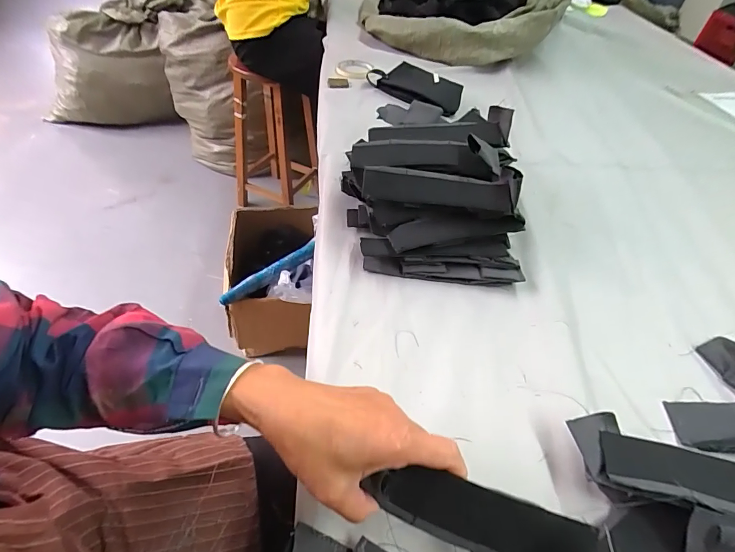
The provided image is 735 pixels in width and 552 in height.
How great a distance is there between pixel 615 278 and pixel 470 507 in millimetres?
399

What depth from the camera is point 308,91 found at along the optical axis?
1.200m

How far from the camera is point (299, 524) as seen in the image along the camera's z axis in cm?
30.4

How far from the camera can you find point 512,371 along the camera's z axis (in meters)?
0.416

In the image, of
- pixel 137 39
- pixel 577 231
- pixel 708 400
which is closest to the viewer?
pixel 708 400

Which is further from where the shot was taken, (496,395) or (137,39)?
(137,39)

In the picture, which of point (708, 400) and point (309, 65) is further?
point (309, 65)

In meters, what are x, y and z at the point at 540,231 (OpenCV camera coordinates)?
(0.259, -0.066, 0.586)

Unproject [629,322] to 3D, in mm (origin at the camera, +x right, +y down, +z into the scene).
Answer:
(311, 56, 467)

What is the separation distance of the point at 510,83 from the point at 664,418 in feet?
2.728

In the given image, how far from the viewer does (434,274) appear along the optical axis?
48.8cm

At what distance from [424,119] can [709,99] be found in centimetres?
98.1

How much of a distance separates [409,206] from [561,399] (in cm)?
27.3

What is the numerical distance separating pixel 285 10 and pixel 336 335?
1.119 metres

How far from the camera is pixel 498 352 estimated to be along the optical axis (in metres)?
0.430

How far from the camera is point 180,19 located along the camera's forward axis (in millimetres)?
1728

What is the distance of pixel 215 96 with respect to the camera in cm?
163.3

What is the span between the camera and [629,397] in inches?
16.01

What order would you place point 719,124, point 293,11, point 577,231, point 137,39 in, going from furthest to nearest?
point 137,39 → point 293,11 → point 719,124 → point 577,231

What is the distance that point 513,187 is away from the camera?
1.596 feet

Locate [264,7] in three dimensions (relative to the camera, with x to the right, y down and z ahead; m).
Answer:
(-0.296, -0.773, 1.119)

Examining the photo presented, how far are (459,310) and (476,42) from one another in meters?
0.846

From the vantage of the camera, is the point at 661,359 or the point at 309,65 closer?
the point at 661,359
